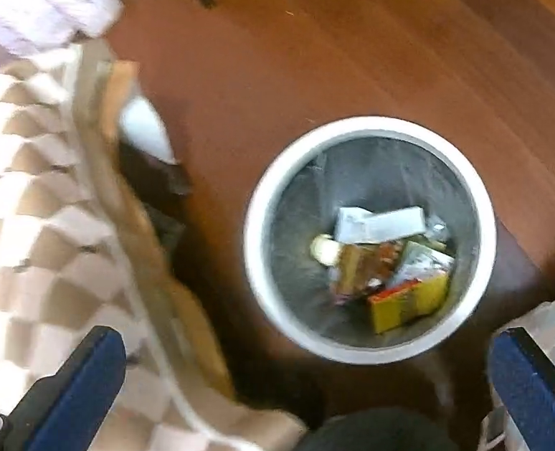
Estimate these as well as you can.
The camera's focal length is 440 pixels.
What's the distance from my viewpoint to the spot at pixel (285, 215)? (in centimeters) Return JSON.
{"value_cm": 49.8}

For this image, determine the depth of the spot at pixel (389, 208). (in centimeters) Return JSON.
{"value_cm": 60.6}

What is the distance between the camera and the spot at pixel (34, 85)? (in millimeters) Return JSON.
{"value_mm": 502}

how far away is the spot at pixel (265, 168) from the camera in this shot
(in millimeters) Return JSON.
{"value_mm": 793}

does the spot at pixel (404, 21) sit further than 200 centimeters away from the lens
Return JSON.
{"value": false}

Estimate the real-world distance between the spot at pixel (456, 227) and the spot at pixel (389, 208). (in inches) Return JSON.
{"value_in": 4.5}

